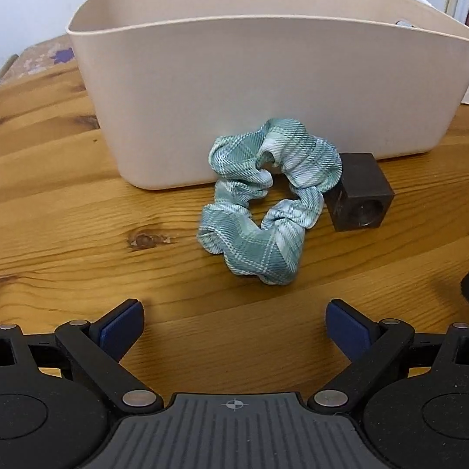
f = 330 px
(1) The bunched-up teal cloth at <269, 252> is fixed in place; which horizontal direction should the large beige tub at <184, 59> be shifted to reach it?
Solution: right
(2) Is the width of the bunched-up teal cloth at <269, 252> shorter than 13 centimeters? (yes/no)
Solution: yes
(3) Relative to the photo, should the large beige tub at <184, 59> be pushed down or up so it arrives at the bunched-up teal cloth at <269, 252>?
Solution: down
